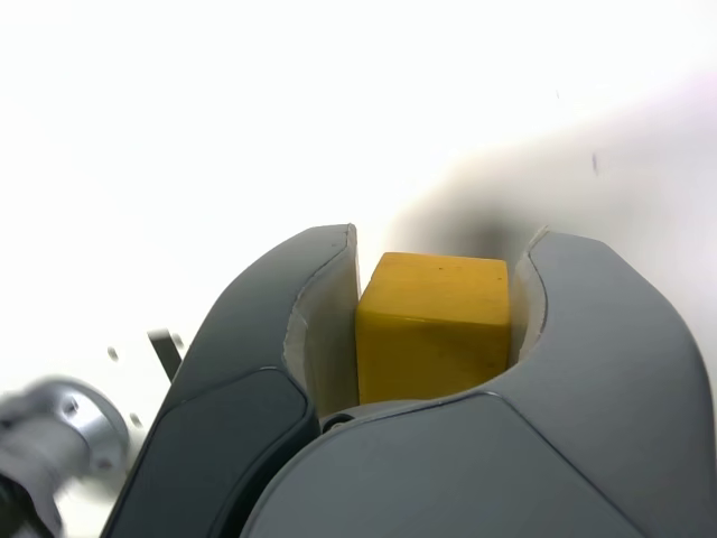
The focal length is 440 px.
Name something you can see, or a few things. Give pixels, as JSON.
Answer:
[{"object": "yellow cube", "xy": [433, 325]}]

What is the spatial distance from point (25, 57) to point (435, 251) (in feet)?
0.963

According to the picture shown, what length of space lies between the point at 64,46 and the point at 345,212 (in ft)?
0.677

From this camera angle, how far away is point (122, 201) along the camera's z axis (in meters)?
0.306

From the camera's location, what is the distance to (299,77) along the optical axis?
25.6 cm

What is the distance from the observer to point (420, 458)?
0.182ft

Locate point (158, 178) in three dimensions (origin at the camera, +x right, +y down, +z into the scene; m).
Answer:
(-0.133, -0.062, 0.295)

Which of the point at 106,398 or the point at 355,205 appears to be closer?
the point at 355,205

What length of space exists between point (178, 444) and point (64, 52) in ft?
1.020

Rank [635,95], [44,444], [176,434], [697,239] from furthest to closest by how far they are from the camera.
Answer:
[44,444]
[697,239]
[635,95]
[176,434]

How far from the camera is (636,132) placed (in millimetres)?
236

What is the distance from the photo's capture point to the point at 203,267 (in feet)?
1.030

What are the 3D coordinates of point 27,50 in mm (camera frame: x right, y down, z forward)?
(-211, -141, 279)

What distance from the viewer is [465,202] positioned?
0.872 feet

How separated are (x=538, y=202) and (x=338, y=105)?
0.131 metres

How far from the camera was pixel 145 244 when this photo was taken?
31.5cm

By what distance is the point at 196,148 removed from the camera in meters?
0.283

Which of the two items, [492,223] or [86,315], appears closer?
[492,223]
